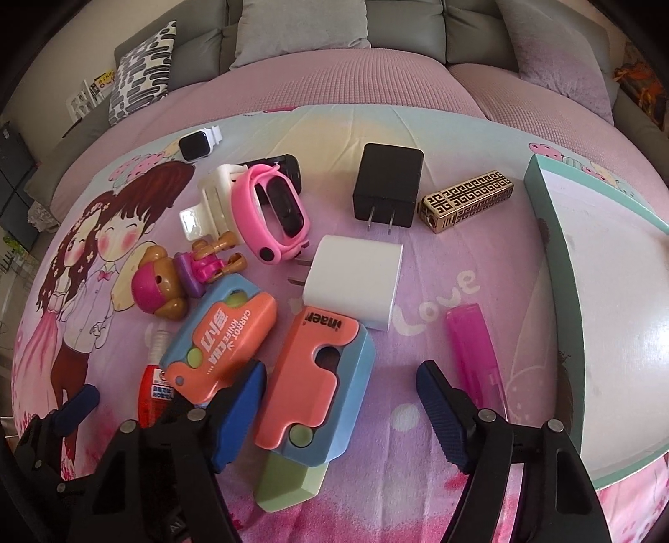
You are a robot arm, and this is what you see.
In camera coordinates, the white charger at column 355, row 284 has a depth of 11.6 centimeters.
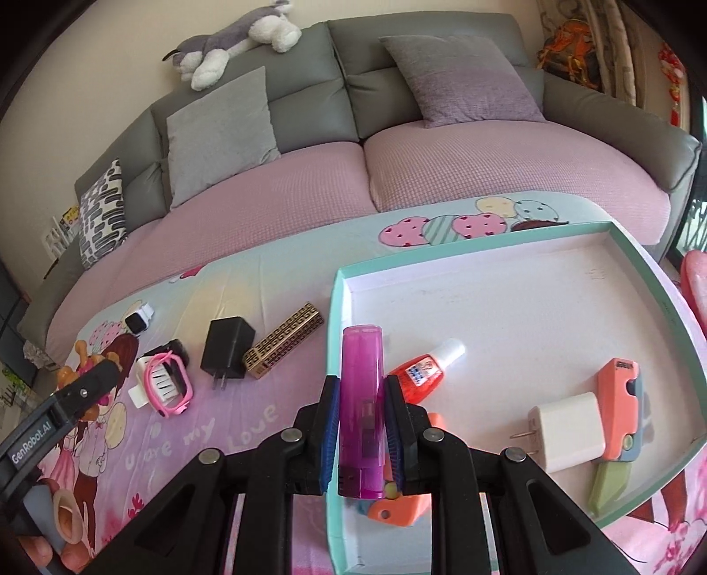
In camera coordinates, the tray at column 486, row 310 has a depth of 19.9 centimeters.
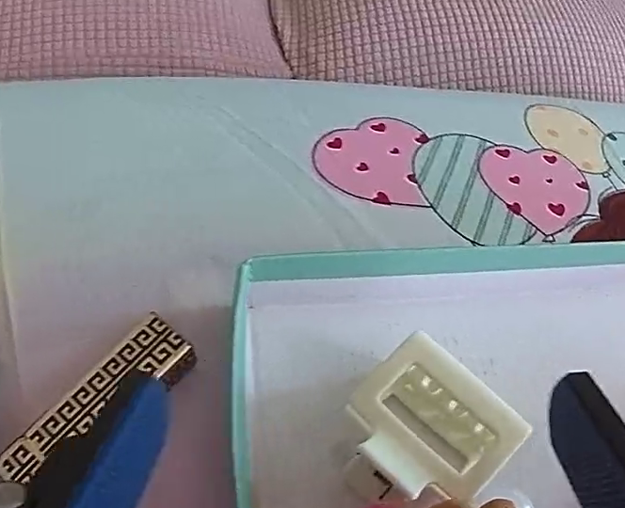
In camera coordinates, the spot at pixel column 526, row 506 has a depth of 18.1 centimeters.
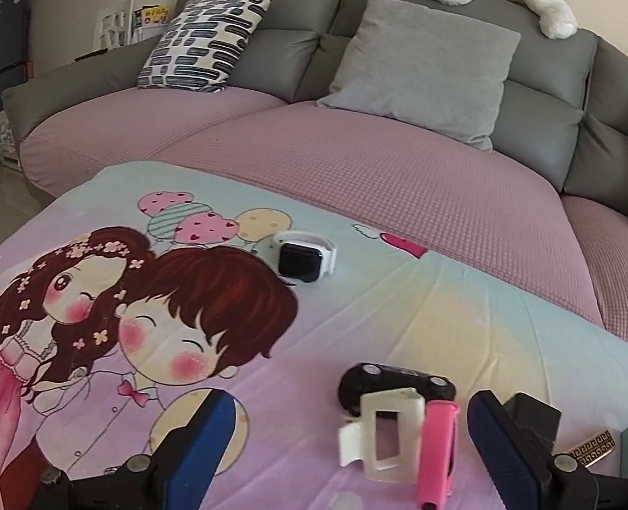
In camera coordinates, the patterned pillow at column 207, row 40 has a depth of 82.1 centimeters.
